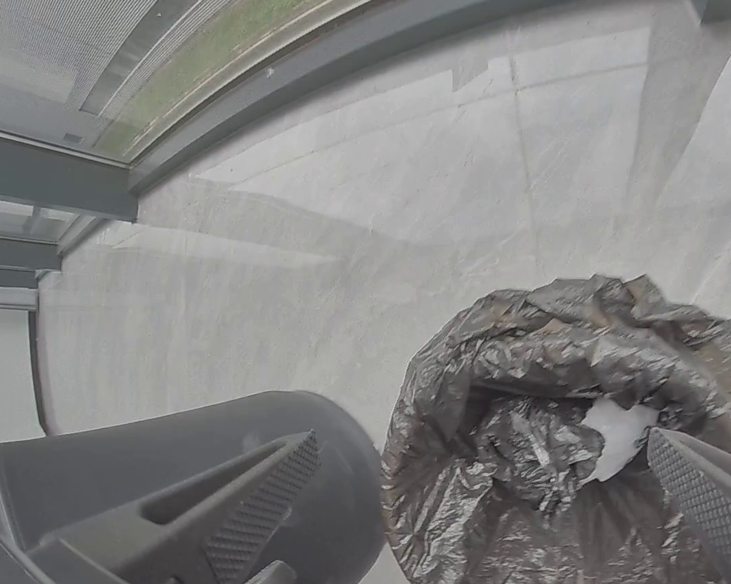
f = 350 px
**How far does the camera sit from the surface at [519, 45], in meters? Round it. Number only.**
0.36

**Please report the distance between the lens and the surface at [659, 42]. (Unit: meters) Round it. Number only.**
0.25

**Which would the camera see as farther away: the surface at [185, 127] or the surface at [215, 7]?**
surface at [185, 127]

**How far is the surface at [387, 254] away from the surface at [215, 7], in meters? Round it. Number only.**
0.47

**Camera-wise, the surface at [580, 128] or the surface at [387, 254], which is closer?**
surface at [580, 128]

